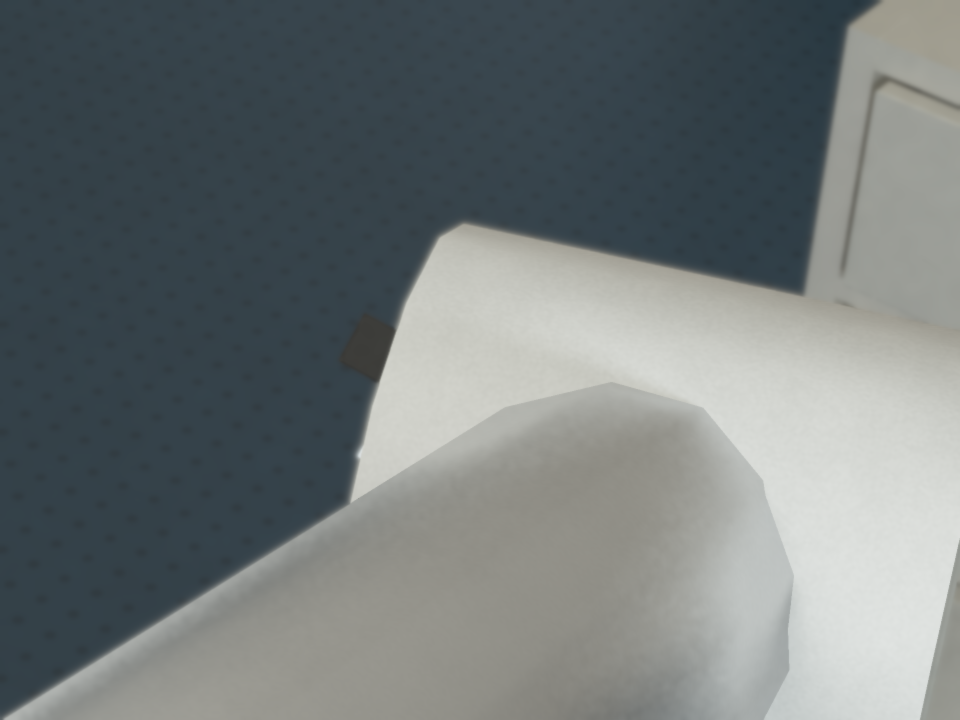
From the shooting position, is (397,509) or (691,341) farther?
(691,341)

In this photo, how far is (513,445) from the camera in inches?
16.68

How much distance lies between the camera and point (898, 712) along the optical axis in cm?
44.4

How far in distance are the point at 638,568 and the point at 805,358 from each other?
0.207 ft

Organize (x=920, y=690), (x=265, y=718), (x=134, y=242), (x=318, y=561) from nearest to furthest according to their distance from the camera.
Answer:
(x=265, y=718), (x=318, y=561), (x=920, y=690), (x=134, y=242)

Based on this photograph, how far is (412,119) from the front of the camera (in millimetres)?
2664

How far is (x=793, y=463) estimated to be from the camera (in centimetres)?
44.7

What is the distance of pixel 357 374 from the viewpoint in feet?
7.806

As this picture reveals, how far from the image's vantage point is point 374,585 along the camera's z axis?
1.225 ft

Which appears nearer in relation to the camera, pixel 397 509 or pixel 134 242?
pixel 397 509

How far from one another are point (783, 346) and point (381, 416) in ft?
0.189

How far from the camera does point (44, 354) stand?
237.0 centimetres

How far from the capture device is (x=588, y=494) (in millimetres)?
413

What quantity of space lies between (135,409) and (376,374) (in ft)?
5.660

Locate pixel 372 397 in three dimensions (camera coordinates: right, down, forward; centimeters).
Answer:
(-7.8, 2.7, 235.8)

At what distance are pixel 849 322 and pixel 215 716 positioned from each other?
16.1 cm

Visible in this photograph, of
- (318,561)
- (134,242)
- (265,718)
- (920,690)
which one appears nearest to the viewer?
(265,718)

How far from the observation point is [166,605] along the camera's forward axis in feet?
7.082

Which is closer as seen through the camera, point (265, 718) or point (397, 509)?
point (265, 718)

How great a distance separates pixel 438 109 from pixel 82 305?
401mm

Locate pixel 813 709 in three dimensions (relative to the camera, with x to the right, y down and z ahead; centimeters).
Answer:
(4.6, 4.8, 44.7)

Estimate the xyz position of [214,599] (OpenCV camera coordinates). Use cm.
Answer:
(-3.0, 2.7, 37.2)

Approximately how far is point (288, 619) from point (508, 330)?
10.7 centimetres
